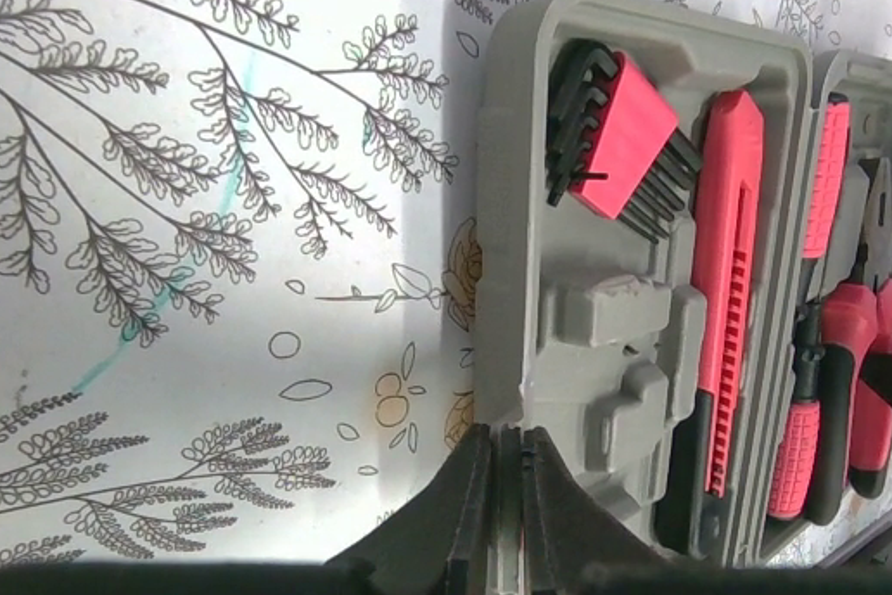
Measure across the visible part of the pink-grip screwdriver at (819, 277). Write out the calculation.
Physical size ≈ 17.0 cm
Endpoints: (786, 520), (845, 96)
Apparent size = √((845 − 786)² + (520 − 96)²) = 428 px
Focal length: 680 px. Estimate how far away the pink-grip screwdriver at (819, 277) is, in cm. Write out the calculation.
Depth = focal length × physical size ÷ apparent size = 680 × 17.0 ÷ 428 = 27.0 cm
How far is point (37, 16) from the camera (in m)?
0.093
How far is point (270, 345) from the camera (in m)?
0.130
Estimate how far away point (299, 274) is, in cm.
13.1
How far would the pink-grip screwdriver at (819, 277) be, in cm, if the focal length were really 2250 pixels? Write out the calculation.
Depth = focal length × physical size ÷ apparent size = 2250 × 17.0 ÷ 428 = 89.4 cm
